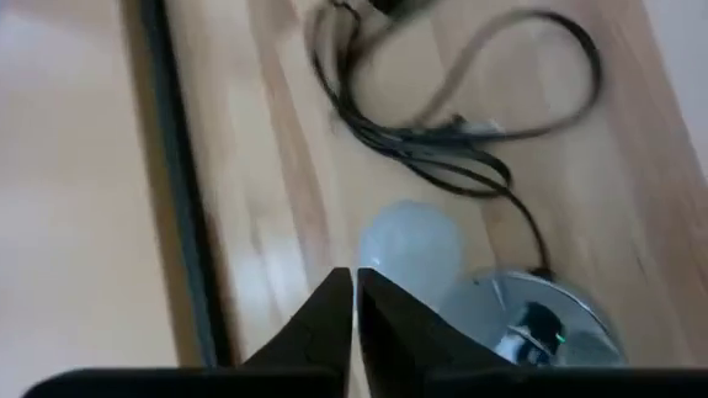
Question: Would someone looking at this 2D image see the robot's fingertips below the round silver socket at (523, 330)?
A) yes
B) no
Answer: B

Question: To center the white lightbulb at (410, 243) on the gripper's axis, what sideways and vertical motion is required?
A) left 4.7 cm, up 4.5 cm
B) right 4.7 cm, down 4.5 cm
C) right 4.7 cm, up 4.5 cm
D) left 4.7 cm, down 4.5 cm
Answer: B

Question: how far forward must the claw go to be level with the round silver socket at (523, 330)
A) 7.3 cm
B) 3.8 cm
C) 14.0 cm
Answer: A

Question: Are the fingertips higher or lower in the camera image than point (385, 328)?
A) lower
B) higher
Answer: B

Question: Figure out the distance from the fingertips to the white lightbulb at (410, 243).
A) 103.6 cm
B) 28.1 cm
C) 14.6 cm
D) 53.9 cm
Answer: C

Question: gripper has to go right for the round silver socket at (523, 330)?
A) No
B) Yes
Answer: B

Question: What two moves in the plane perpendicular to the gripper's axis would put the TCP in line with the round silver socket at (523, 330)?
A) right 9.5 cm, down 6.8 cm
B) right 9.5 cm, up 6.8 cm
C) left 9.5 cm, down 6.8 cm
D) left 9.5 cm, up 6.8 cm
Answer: A

